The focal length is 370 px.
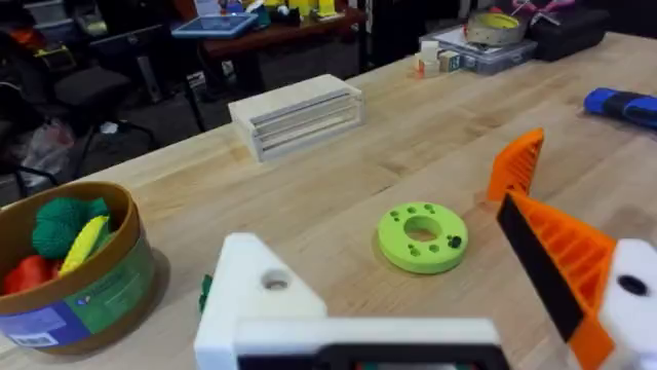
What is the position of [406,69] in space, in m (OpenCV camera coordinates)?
(0.164, -0.243, 0.763)

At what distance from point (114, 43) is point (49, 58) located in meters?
0.531

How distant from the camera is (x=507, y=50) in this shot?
0.695 metres

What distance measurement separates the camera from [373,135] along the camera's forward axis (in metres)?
0.573

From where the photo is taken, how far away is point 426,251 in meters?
0.356

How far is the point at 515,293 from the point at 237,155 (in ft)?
1.334

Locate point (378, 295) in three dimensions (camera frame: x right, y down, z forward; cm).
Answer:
(4.9, 9.8, 34.5)

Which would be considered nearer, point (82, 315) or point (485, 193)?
point (82, 315)

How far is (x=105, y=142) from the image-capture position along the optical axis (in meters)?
2.587

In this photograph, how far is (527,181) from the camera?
0.403 meters

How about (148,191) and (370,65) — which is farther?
(370,65)

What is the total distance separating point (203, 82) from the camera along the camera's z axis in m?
3.254

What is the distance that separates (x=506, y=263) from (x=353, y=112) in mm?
330

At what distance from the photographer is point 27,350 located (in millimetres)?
336

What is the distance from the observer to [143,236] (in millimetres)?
339

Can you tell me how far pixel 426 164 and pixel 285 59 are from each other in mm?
3256

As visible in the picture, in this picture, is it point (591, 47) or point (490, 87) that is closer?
point (490, 87)

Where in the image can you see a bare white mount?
[261, 293]
